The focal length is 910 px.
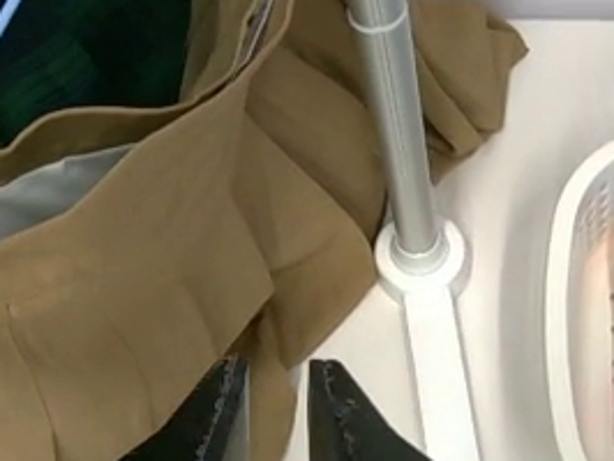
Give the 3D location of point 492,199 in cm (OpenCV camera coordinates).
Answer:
(11.3, -2.3, 58.2)

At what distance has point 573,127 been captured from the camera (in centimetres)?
59.7

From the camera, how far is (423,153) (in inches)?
17.35

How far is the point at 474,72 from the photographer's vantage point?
1.795 feet

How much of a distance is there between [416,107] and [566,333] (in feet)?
0.469

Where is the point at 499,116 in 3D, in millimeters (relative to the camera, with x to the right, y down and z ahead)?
(117, -74, 579)

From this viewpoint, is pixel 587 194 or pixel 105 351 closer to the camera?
pixel 105 351

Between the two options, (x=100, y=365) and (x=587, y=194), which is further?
(x=587, y=194)

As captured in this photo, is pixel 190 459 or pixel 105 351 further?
pixel 105 351

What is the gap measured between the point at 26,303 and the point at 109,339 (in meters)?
0.071

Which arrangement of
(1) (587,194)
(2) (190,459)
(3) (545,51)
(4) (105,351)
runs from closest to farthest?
(2) (190,459) < (4) (105,351) < (1) (587,194) < (3) (545,51)

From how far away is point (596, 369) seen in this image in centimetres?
50.5

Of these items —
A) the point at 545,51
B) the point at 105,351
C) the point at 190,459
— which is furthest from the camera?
the point at 545,51

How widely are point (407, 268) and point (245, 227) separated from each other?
127mm

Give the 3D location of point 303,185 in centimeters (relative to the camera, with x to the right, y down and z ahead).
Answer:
(-0.5, -2.7, 48.3)

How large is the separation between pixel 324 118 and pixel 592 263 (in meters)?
0.175

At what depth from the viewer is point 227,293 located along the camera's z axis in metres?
0.452

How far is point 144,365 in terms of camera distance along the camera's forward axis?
0.407m

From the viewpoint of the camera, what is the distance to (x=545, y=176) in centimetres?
58.5

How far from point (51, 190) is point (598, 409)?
12.88 inches

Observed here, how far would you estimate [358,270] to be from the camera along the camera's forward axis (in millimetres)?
541

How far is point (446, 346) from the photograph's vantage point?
0.530 metres
